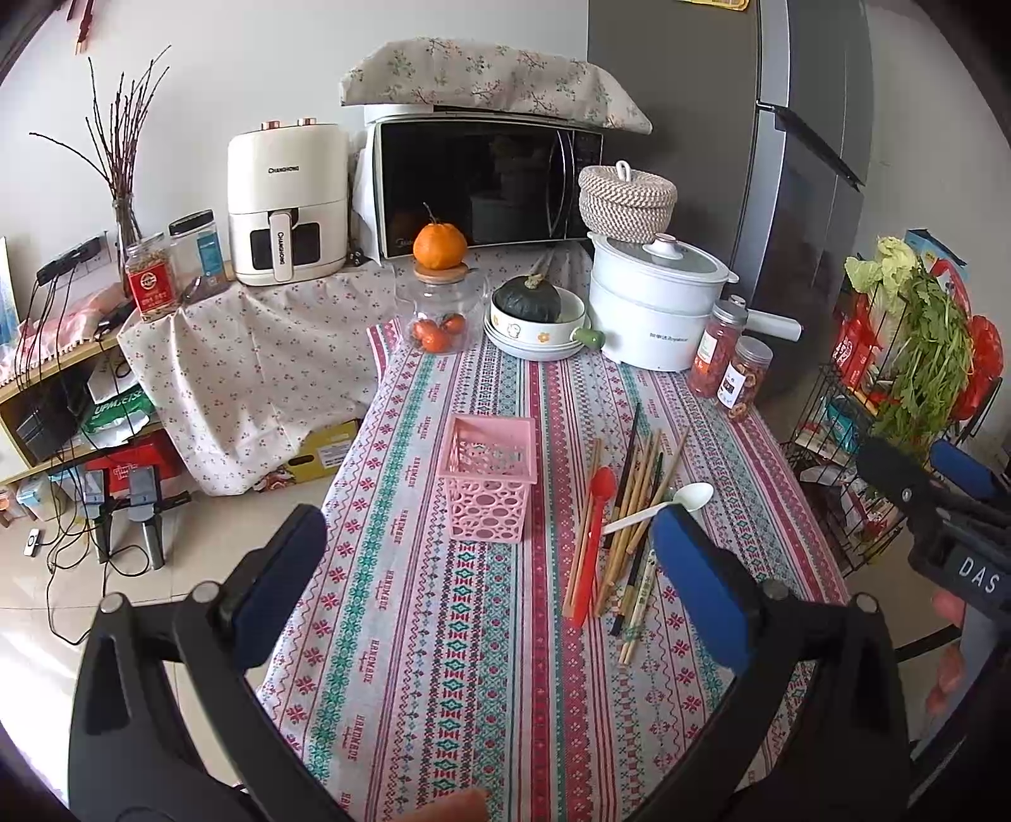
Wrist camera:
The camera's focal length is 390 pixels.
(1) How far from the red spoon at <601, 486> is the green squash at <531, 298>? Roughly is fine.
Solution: 0.29m
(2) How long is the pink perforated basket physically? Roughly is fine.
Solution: 0.12m
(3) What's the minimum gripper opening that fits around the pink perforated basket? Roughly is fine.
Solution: 0.08m
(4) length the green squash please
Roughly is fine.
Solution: 0.10m
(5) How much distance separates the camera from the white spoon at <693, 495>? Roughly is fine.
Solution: 0.38m
